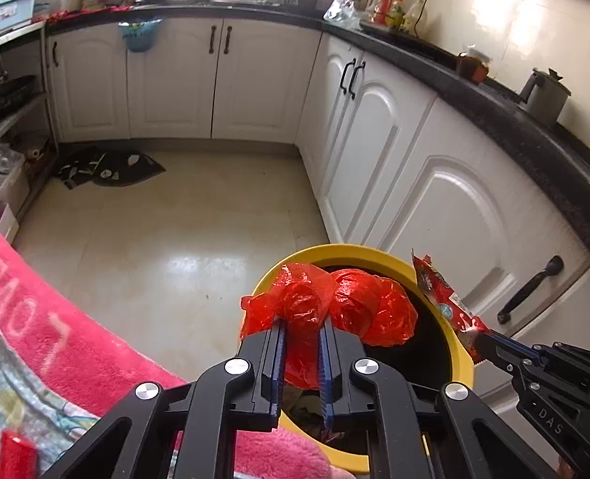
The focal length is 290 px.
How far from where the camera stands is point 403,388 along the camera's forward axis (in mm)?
69

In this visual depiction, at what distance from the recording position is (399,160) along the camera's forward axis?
0.57 meters

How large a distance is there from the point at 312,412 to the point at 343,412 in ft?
1.30

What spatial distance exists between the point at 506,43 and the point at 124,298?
5.268ft

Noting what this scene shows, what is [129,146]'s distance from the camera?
1.22m

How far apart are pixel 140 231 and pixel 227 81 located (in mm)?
718

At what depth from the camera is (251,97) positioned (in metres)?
1.18

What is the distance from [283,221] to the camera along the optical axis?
114.1 cm

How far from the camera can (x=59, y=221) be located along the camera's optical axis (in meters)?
0.88

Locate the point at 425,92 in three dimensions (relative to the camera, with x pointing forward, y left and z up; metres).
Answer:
(0.466, -0.249, 0.283)

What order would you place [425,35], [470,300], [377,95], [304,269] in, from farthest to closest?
[425,35] → [377,95] → [470,300] → [304,269]

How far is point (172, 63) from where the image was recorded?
38.41 inches

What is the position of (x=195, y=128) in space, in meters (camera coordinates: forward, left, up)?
(1.244, 0.470, 0.525)

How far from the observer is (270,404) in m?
0.07

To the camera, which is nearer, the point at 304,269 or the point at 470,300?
the point at 304,269

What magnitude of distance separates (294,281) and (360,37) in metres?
0.80

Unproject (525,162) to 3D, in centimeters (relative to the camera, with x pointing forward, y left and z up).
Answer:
(26.3, -28.1, 9.5)

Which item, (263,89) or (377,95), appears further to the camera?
(263,89)

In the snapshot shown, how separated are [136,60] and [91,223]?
0.70 m

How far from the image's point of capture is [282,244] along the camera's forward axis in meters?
1.06

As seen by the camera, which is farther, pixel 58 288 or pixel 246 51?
pixel 246 51

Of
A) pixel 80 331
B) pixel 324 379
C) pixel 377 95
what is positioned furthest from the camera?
pixel 377 95

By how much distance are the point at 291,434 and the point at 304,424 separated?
0.25 meters
